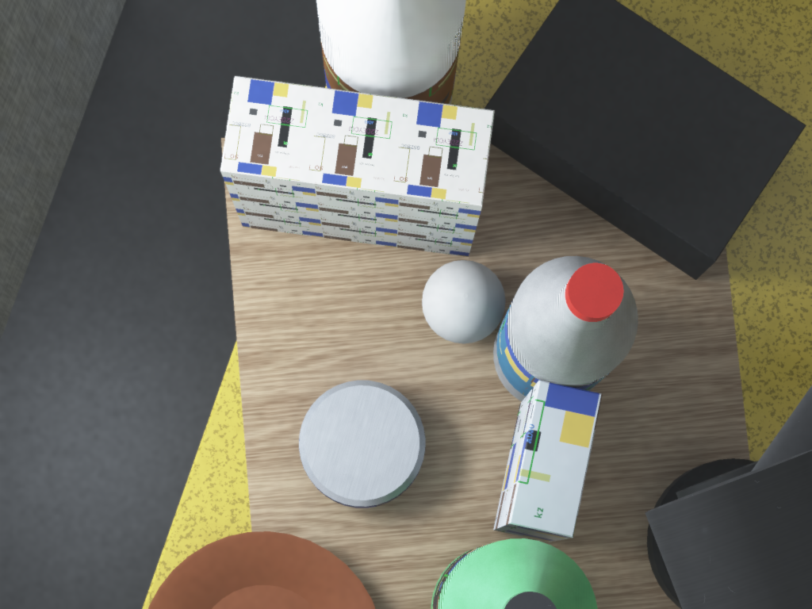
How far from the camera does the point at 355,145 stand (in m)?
1.16

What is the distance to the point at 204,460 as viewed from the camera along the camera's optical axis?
1.32 m

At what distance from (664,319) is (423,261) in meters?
0.17

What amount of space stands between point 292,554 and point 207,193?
2.765 ft

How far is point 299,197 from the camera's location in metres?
1.21

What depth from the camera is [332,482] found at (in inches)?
50.65

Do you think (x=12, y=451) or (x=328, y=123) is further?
(x=12, y=451)

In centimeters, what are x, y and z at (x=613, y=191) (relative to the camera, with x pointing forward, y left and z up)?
(126.9, -13.6, 7.4)

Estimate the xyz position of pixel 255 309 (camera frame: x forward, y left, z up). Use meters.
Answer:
(1.337, 0.104, -0.004)

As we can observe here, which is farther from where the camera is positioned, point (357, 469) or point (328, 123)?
point (357, 469)

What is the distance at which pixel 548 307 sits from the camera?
110.9 cm

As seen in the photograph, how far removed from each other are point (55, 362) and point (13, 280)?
10.0 centimetres

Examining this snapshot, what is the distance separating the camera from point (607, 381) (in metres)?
1.33

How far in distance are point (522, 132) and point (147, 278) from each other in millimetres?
871

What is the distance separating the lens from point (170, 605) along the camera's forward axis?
4.244ft

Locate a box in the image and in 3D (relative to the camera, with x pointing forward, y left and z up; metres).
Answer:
(548, 462), at (1.158, -0.086, -0.095)

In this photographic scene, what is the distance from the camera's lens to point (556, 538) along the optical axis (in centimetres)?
121.5

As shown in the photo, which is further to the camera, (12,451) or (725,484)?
(12,451)
